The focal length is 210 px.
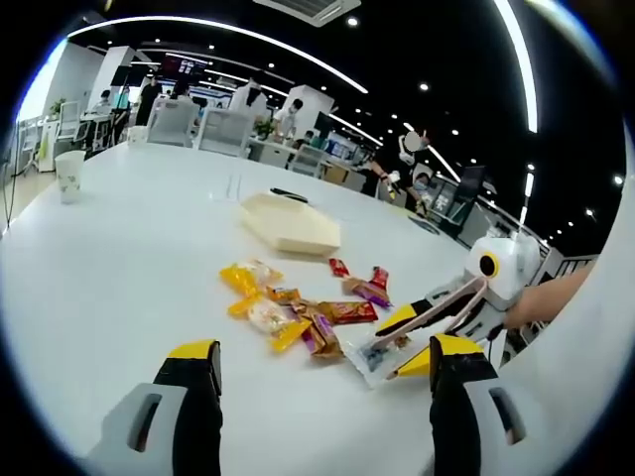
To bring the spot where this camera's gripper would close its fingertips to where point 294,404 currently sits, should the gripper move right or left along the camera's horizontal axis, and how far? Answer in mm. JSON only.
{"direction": "left", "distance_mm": 19}

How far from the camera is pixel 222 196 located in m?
0.43

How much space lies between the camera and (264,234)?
0.32 meters

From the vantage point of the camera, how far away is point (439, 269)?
2.024 feet

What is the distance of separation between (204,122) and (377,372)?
6.149 ft

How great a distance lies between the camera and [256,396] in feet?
0.41

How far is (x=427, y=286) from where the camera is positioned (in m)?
0.45

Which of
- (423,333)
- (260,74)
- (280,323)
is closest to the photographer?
(280,323)

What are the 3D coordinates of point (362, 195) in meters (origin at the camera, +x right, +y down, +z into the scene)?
(0.268, -0.308, 1.336)

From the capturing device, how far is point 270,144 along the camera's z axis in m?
2.51

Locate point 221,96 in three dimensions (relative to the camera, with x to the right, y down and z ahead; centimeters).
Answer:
(-288.9, -423.6, 449.7)

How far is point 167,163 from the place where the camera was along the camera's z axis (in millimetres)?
483

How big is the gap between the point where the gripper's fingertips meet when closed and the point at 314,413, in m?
0.09

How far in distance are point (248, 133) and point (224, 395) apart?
184.4cm

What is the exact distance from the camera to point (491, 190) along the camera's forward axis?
165.49 inches

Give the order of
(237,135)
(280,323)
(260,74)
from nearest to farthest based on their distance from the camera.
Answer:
(280,323) < (237,135) < (260,74)

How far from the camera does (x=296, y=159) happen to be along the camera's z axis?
281.9 centimetres

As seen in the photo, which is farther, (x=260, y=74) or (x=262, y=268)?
(x=260, y=74)

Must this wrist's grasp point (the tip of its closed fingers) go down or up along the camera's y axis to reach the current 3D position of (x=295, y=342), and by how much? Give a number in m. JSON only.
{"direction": "down", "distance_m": 0.047}

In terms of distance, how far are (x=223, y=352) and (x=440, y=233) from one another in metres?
1.67

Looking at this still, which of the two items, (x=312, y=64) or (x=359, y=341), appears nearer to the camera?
(x=359, y=341)

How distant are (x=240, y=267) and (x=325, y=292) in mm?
121

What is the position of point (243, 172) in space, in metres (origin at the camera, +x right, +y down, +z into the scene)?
(-0.278, -0.253, 0.686)

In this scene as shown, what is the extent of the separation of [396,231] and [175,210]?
75.7 cm

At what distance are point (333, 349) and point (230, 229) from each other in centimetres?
24.7

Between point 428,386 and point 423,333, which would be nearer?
point 428,386

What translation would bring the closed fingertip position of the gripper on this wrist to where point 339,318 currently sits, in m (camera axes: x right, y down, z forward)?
(0.024, 0.038, 0.112)
